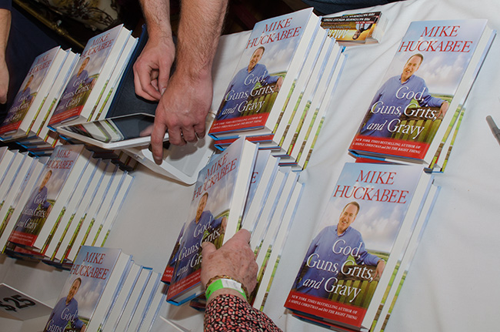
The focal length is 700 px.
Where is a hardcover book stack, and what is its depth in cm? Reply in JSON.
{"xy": [281, 87], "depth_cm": 108.5}
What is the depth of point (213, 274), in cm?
97.2
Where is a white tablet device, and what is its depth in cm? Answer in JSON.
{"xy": [113, 131], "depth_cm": 121.4}
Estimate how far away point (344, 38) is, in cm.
119.8
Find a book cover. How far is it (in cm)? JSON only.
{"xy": [211, 215], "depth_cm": 105.5}
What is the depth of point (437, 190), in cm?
96.2
